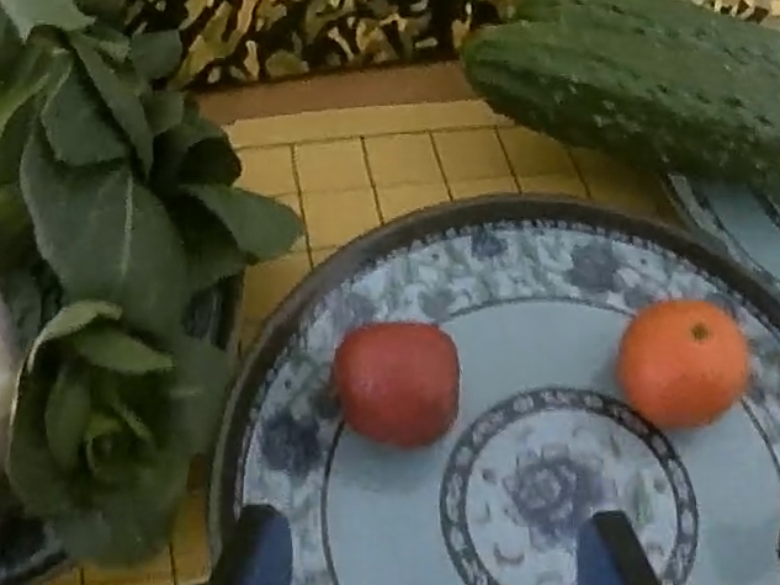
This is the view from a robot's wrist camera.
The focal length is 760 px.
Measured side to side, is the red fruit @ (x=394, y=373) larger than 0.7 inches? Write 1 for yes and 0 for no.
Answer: 1
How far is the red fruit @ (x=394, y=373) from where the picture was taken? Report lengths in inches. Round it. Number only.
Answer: 7
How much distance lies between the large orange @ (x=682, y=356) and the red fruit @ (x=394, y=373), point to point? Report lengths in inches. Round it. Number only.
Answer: 3
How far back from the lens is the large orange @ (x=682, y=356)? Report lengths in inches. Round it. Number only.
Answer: 7
